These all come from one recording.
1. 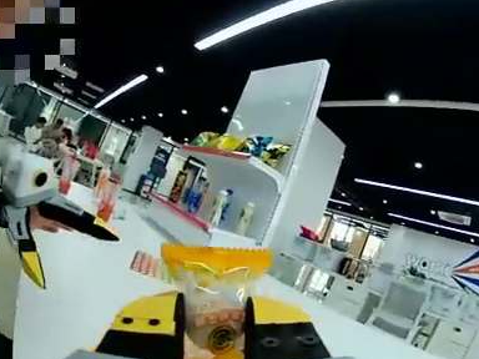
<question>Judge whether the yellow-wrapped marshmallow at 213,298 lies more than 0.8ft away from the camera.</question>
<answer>no</answer>
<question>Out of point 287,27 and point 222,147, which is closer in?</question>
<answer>point 222,147</answer>
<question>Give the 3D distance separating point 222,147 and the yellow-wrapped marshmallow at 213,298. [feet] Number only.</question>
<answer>4.6</answer>
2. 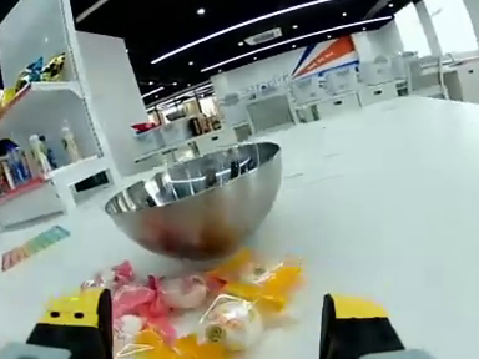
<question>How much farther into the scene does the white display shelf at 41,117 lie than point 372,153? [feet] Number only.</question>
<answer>1.9</answer>
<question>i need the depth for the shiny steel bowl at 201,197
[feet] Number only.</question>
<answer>0.6</answer>
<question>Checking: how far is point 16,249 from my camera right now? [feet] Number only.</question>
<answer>1.7</answer>
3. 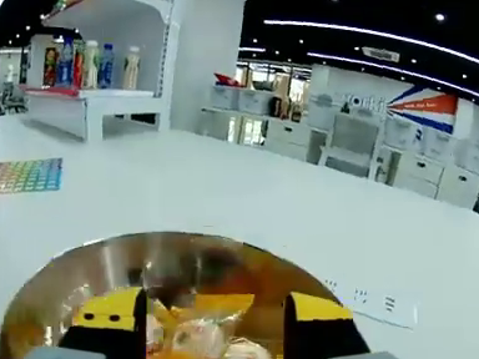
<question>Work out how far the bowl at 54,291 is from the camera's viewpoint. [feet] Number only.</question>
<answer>0.4</answer>
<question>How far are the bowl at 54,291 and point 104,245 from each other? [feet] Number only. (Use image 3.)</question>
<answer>0.2</answer>
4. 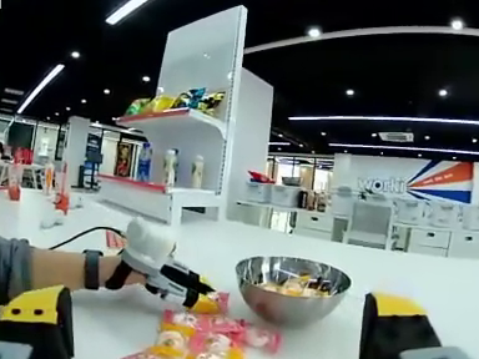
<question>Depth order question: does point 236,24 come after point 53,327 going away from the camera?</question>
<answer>yes</answer>
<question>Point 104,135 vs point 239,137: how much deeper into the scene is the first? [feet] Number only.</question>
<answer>9.1</answer>
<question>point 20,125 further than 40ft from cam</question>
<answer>no</answer>
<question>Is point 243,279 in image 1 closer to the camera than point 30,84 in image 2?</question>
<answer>yes</answer>
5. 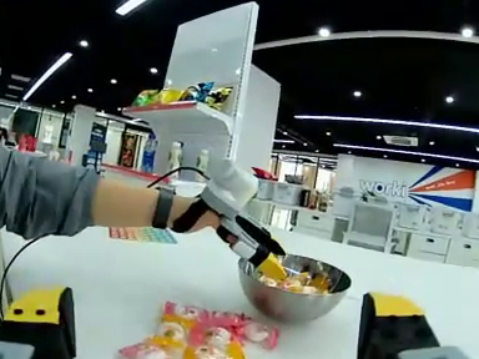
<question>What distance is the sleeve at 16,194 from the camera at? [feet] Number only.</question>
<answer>0.9</answer>
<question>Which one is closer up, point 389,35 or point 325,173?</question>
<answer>point 389,35</answer>
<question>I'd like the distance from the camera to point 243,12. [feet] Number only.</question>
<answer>4.7</answer>
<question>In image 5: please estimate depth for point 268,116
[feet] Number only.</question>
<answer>12.6</answer>
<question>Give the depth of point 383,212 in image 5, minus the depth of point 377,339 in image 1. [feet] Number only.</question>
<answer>4.3</answer>
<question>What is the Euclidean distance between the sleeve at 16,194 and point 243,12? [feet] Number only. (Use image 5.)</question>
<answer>5.4</answer>
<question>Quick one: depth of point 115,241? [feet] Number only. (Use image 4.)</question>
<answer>2.4</answer>
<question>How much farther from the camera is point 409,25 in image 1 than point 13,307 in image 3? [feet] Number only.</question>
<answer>5.2</answer>
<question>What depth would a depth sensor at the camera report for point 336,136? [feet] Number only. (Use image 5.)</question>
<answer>19.1</answer>
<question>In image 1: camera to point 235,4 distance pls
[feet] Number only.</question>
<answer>7.6</answer>
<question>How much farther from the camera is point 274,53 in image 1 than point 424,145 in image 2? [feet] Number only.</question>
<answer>8.6</answer>
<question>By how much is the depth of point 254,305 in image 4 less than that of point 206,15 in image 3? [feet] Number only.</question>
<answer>7.1</answer>
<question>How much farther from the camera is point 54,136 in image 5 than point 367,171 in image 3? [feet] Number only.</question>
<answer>10.7</answer>
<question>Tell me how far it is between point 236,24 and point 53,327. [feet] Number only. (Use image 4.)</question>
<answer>5.6</answer>
